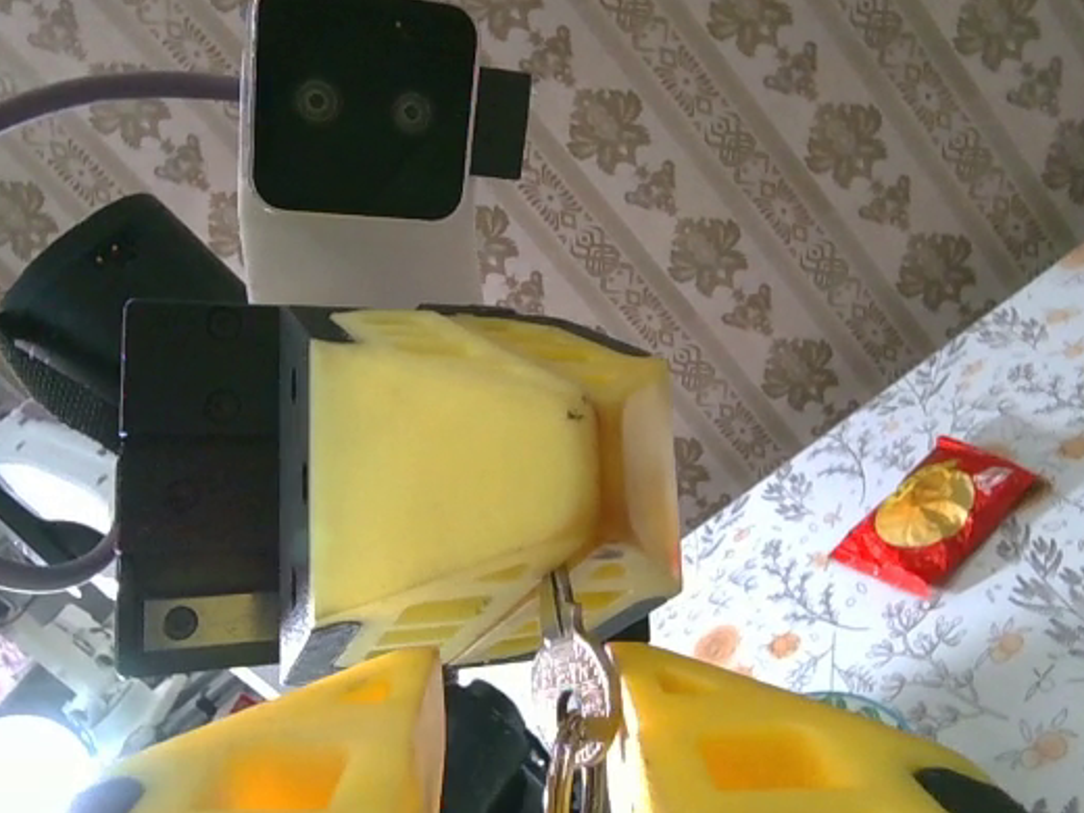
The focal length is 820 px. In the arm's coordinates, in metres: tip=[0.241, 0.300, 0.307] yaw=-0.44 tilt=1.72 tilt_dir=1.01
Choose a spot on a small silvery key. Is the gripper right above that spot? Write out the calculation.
Small silvery key: pixel (574, 676)
Going straight down, the gripper lands at: (523, 684)
Offset right in the picture ≈ 0.007 m
Offset up in the picture ≈ -0.003 m
Picture right, in the arm's axes = (cos(yaw), sin(yaw)) = (cos(-0.44), sin(-0.44)) = (0.905, -0.426)
Picture up, in the arm's axes = (-sin(yaw), cos(yaw)) = (0.426, 0.905)
Move = offset right × picture right + offset up × picture up = 0.007 × (0.905, -0.426) + (-0.003) × (0.426, 0.905) = (0.005, -0.006) m
New position = tip + move = (0.241, 0.300) + (0.005, -0.006) = (0.246, 0.294) m
Distance to move = √(0.005² + (-0.006)²) = 0.008 m
Lined up (within 0.02 m)? 0.008 < 0.02, so yes
